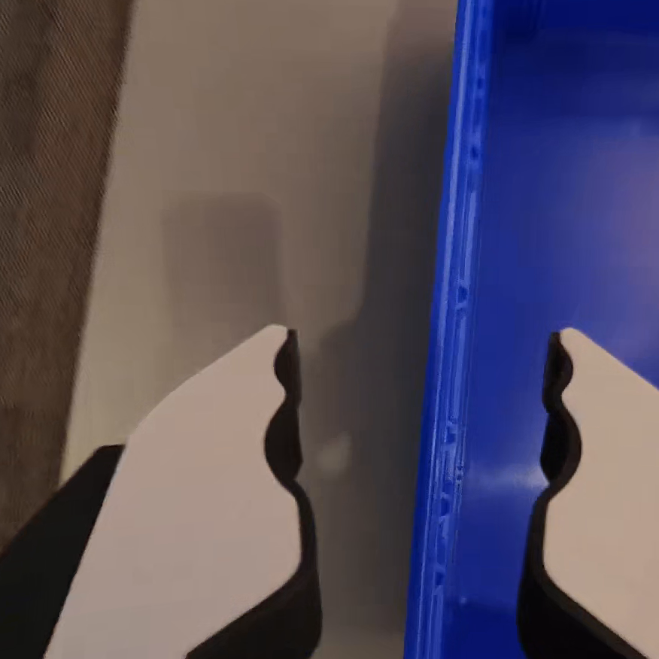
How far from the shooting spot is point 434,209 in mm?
273

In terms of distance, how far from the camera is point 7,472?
110.6cm

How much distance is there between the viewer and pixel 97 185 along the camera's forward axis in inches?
44.25

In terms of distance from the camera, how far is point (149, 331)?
294 millimetres

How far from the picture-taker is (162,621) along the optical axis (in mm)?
68
